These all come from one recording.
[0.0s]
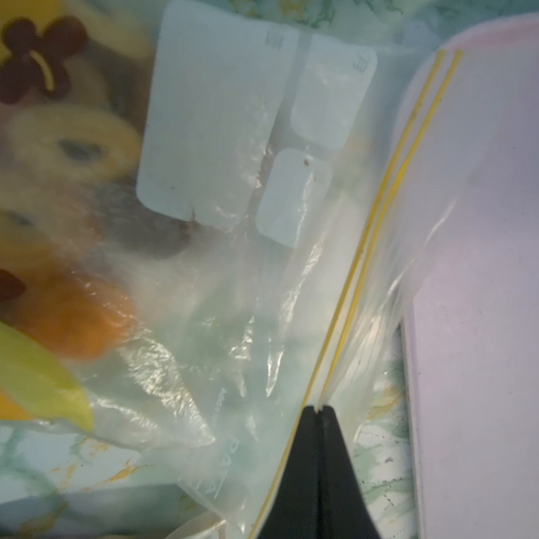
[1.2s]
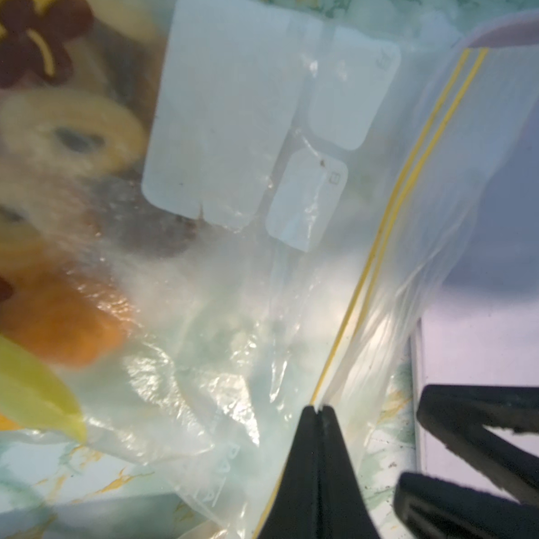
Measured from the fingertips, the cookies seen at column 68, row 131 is 116 millimeters away.
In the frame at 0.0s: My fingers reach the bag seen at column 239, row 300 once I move 30 millimeters to the left, 12 millimeters up and 44 millimeters forward.
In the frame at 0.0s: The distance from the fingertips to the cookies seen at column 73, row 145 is 115 millimeters.
